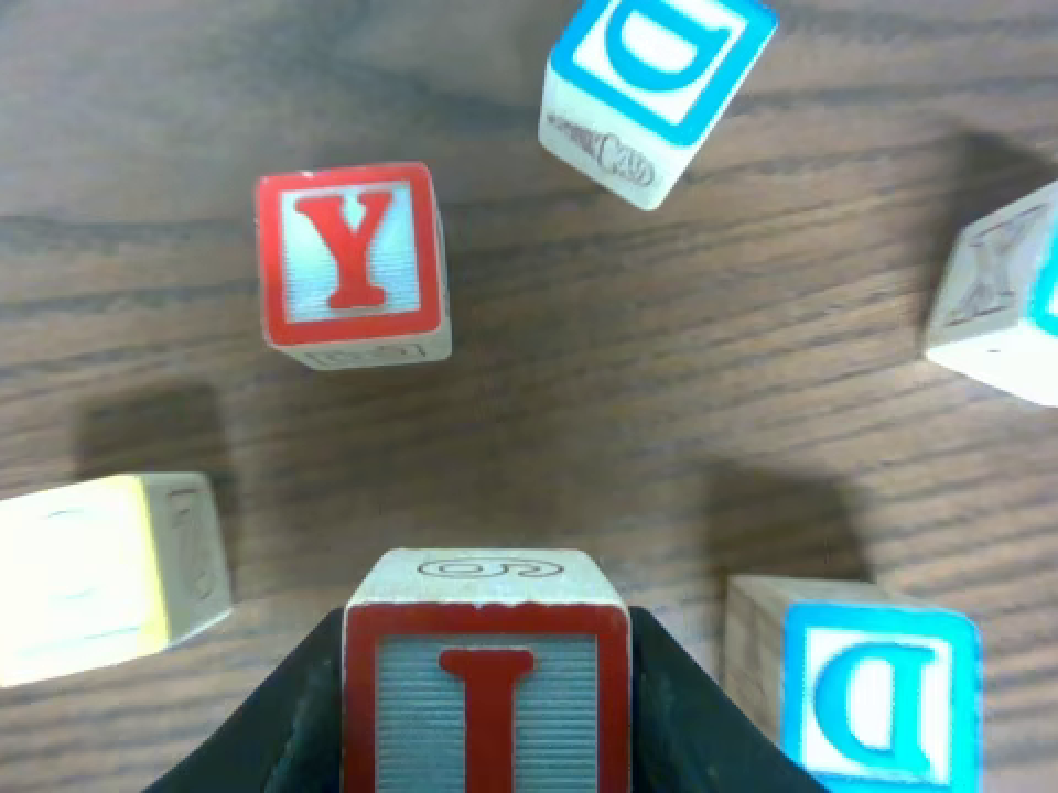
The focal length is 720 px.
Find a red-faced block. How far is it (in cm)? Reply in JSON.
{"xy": [347, 219], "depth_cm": 12.1}
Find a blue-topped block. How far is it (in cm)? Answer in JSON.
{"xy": [651, 64], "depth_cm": 12.3}
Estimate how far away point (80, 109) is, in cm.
15.7
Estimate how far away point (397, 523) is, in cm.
14.6
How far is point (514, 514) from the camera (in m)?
0.145
